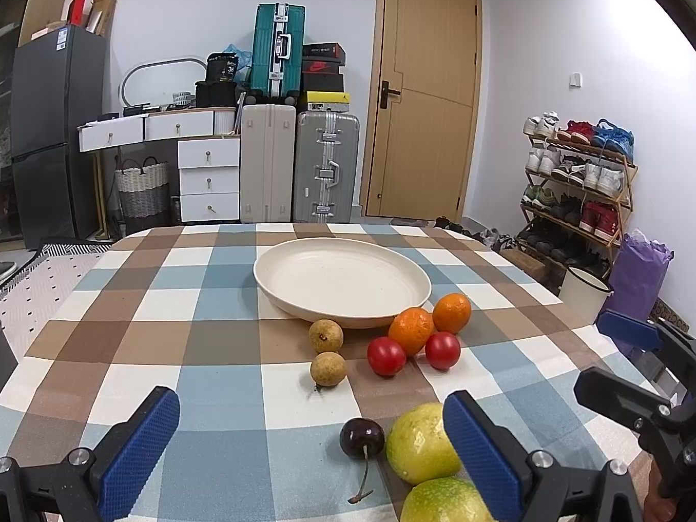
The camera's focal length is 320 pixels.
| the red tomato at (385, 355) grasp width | 32 millimetres. |
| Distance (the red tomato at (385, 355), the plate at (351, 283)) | 179 millimetres. |
